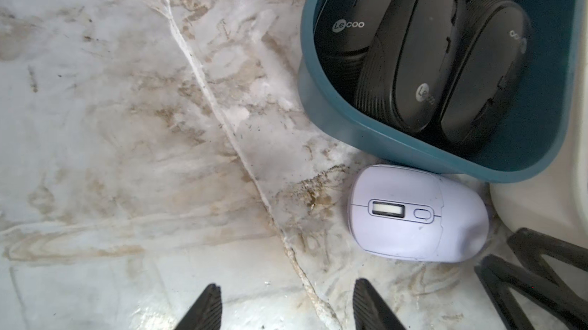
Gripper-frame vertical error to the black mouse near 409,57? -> Move 3.0 inches up.
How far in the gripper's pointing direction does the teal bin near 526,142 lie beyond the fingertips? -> Roughly 3.0 inches ahead of the tips.
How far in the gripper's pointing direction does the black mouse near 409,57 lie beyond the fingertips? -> Roughly 2.6 inches ahead of the tips.
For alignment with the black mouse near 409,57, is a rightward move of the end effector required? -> Yep.
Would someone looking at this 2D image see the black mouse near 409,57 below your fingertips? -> Nope.
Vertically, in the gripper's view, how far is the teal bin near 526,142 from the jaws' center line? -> That's 1.1 inches up, gripper frame.
